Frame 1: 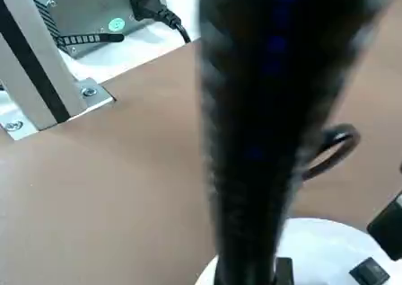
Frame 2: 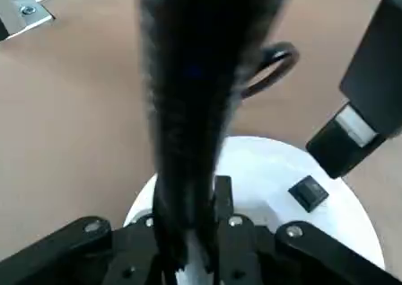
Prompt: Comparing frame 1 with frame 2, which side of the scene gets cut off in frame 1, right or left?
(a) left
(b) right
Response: (b)

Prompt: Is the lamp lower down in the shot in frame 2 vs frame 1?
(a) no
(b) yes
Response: (a)

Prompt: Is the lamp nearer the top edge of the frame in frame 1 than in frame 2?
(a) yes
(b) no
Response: (b)

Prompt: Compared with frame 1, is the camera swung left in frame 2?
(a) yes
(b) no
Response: (b)

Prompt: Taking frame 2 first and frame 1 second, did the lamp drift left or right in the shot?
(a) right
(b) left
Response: (a)

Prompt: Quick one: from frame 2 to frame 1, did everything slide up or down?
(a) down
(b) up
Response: (a)

